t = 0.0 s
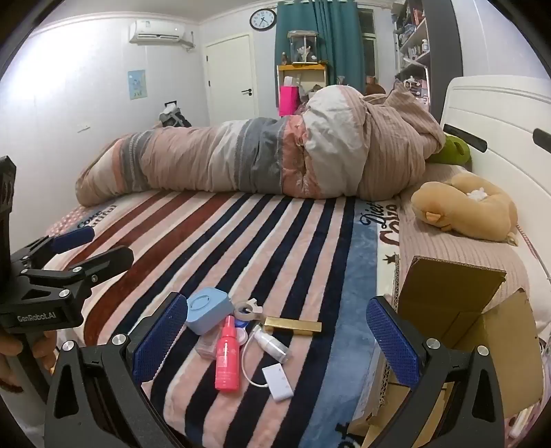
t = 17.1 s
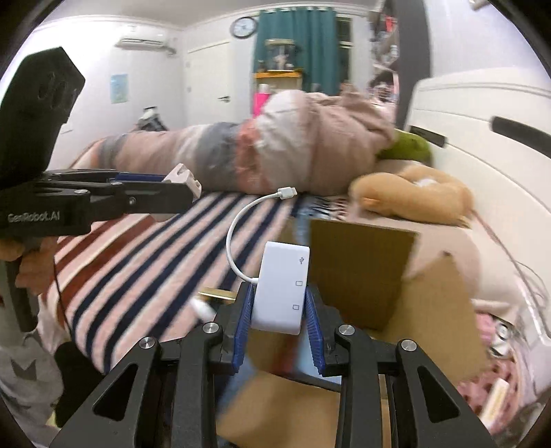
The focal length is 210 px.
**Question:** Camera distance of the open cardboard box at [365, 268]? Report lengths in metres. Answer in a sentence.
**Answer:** The open cardboard box at [365, 268] is at a depth of 0.237 meters.

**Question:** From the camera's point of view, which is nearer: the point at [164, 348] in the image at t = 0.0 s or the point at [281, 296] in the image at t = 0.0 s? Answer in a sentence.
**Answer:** When the point at [164, 348] in the image at t = 0.0 s and the point at [281, 296] in the image at t = 0.0 s are compared by distance to the camera, the closer is the point at [164, 348] in the image at t = 0.0 s.

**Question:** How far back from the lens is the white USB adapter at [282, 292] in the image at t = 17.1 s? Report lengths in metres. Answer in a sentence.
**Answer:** Relative to the camera, the white USB adapter at [282, 292] in the image at t = 17.1 s sits at a depth of 0.107 meters.

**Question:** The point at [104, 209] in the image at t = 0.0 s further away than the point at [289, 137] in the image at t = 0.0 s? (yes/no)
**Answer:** Yes.

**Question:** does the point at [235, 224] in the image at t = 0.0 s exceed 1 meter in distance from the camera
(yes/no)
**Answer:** No.

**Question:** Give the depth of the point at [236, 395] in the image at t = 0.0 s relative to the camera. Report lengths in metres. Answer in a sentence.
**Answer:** The estimated depth of the point at [236, 395] in the image at t = 0.0 s from the camera is 0.225 meters.

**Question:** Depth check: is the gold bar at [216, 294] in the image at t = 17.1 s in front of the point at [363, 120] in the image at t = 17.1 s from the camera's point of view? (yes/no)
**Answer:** Yes.

